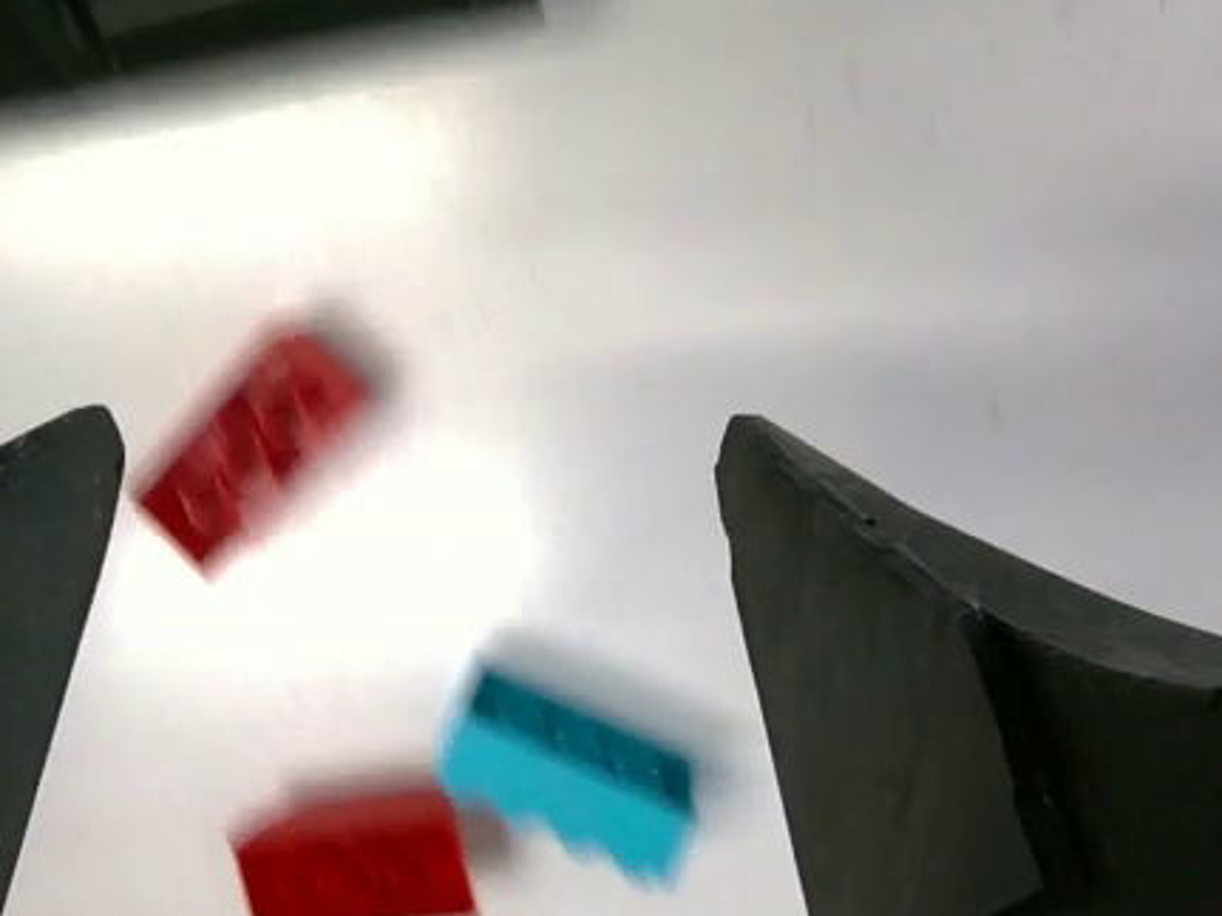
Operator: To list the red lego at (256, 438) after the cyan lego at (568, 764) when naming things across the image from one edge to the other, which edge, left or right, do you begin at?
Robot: right
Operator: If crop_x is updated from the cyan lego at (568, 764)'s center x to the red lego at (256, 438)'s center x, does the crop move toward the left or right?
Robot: left
